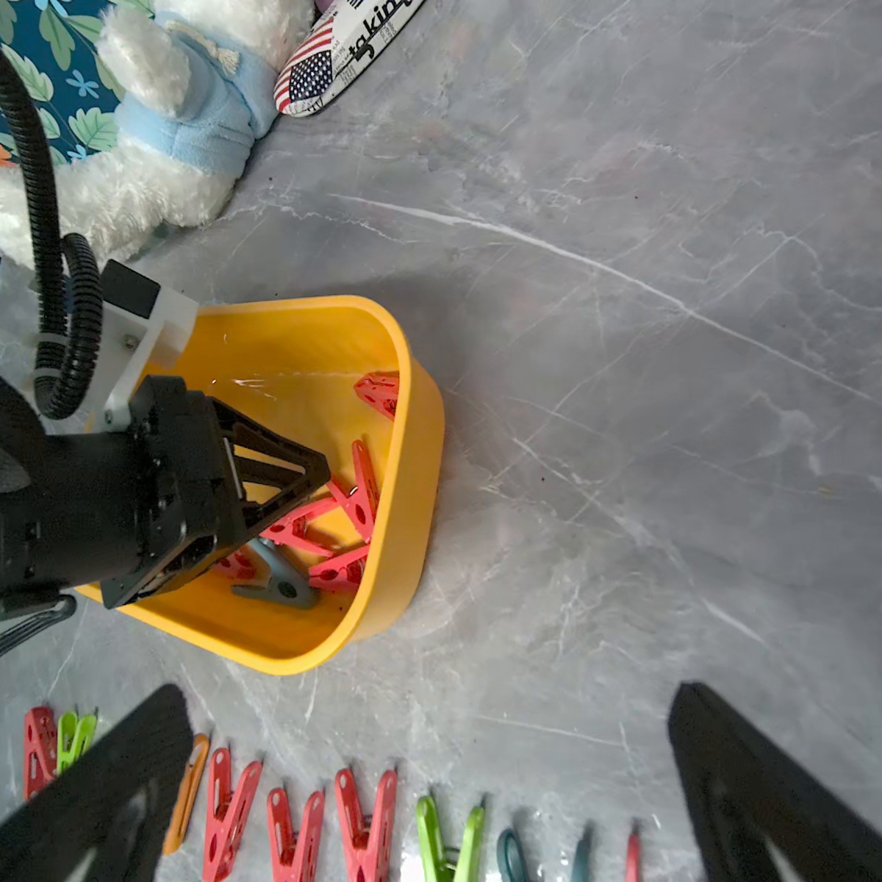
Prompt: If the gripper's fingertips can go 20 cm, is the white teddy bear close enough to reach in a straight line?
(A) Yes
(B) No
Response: B

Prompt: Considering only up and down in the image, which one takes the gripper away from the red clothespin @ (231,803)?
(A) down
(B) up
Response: B

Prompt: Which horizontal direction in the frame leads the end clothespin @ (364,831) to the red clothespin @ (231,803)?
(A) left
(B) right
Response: A

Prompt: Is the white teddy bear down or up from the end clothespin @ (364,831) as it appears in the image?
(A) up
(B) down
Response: A

